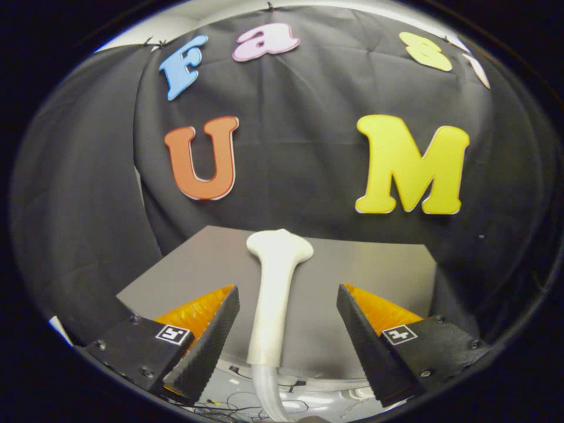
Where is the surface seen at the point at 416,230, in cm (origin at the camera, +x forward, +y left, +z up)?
(45.6, -39.7, -6.2)

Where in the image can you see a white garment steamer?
[275, 294]

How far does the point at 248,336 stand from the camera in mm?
147

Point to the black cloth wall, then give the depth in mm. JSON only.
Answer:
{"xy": [311, 176], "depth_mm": 476}

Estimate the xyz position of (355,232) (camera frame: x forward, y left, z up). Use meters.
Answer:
(0.511, -0.210, -0.070)

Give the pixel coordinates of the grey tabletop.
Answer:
(380, 276)

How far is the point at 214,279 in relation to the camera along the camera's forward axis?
0.241 metres

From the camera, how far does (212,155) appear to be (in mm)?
496

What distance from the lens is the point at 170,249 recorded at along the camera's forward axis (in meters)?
0.670

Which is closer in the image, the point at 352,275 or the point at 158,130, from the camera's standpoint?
the point at 352,275

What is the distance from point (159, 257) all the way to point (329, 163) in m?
0.775

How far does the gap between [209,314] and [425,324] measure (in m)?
0.127

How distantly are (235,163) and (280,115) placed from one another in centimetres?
18.9

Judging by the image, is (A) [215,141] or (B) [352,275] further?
(A) [215,141]

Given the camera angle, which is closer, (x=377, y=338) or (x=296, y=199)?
(x=377, y=338)

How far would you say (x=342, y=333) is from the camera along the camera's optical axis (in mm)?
146

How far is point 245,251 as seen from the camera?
31.6 cm

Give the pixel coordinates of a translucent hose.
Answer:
(266,388)

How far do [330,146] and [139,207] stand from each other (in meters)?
0.707

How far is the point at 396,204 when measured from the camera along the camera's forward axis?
0.448m

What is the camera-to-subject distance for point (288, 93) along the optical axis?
0.391 metres
